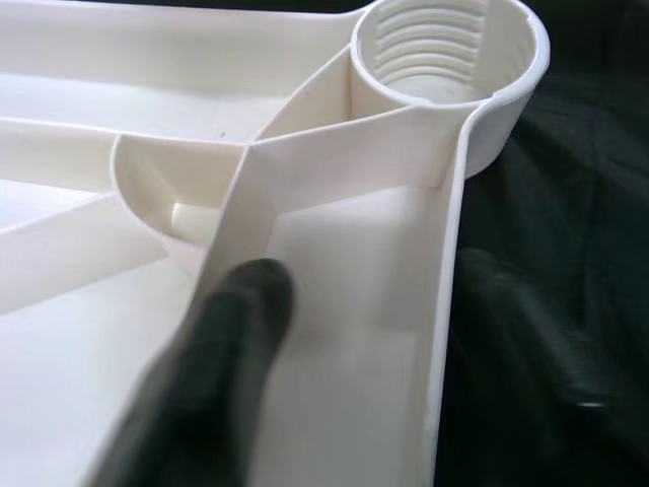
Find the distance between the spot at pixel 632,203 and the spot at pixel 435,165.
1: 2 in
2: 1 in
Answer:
1
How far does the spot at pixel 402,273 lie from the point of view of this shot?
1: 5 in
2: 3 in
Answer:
1
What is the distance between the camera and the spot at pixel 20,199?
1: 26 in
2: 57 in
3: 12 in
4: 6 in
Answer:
4
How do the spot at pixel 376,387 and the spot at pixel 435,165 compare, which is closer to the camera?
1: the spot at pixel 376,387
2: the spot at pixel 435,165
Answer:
1
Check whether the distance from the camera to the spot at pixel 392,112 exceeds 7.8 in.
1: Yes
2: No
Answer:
2
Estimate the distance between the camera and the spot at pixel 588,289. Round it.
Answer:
4 in
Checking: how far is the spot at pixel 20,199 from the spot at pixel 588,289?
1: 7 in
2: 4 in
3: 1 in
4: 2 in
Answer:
1
